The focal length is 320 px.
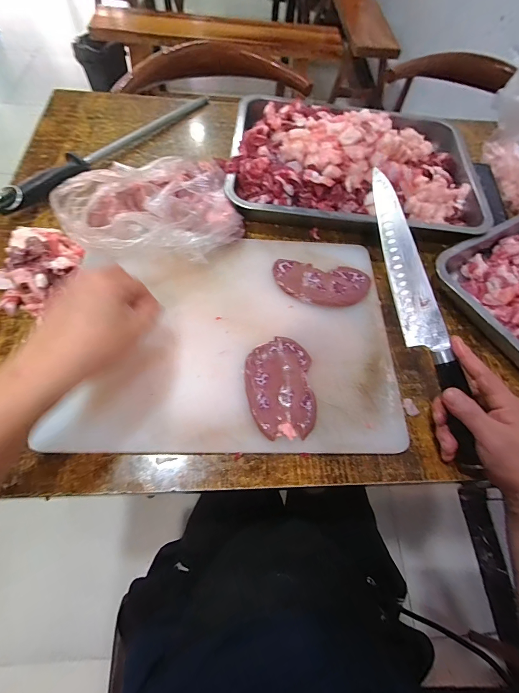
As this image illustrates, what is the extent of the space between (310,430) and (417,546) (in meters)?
0.93

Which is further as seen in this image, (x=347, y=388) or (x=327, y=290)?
(x=327, y=290)

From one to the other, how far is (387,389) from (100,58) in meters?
2.26

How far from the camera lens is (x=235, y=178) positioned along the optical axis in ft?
1.53

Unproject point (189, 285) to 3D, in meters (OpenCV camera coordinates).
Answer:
(-0.090, -0.079, 0.412)

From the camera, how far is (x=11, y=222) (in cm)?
44.5

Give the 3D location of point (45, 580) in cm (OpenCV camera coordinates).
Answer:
(-59.6, 64.9, 89.0)

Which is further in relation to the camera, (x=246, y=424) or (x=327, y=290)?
(x=327, y=290)

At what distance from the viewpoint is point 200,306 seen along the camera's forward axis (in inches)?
15.71

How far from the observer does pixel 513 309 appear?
39.4 cm

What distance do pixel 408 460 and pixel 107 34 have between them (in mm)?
2158

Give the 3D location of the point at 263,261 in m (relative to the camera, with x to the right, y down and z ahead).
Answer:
(0.006, -0.116, 0.435)

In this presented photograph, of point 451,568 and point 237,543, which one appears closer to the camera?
point 237,543

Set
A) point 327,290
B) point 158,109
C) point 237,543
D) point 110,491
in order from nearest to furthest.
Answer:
point 110,491 < point 327,290 < point 237,543 < point 158,109

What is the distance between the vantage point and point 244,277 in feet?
1.39

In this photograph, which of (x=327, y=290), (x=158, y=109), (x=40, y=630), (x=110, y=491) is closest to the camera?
(x=110, y=491)

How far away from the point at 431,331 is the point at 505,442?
12.3 cm

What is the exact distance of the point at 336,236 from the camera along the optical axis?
1.626ft

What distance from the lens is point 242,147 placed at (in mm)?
493

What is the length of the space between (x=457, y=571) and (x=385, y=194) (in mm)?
1109

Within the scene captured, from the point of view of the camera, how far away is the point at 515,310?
0.39m

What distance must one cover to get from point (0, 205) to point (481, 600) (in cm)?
141.4

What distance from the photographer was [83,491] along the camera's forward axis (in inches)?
12.19
